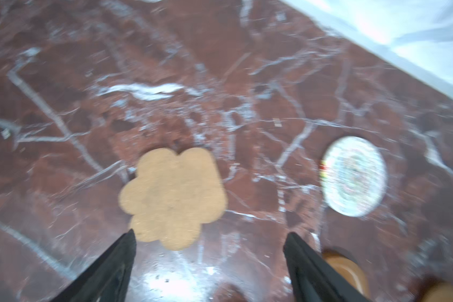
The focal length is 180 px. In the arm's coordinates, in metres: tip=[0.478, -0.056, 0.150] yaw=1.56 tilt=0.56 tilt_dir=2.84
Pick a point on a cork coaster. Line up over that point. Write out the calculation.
Cork coaster: pixel (173, 198)
Going straight down, the gripper lands at: (189, 192)
Error right in the image ≈ -0.019 m
Error up in the image ≈ -0.007 m
Image right, in the arm's axes = (cos(yaw), sin(yaw)) = (cos(1.56), sin(1.56)) = (0.011, 1.000)
Image up, in the arm's axes = (-sin(yaw), cos(yaw)) = (-1.000, 0.011)
Move = error right * image right + error up * image up = -0.019 * (0.011, 1.000) + (-0.007) * (-1.000, 0.011) = (0.007, -0.019) m
Target = tip + move = (0.478, -0.056) + (0.007, -0.019) = (0.485, -0.075) m
Length of the move = sqrt(0.007^2 + (-0.019)^2) = 0.02025 m
Lined up already (within 0.02 m)? 0.02025 >= 0.02, so no
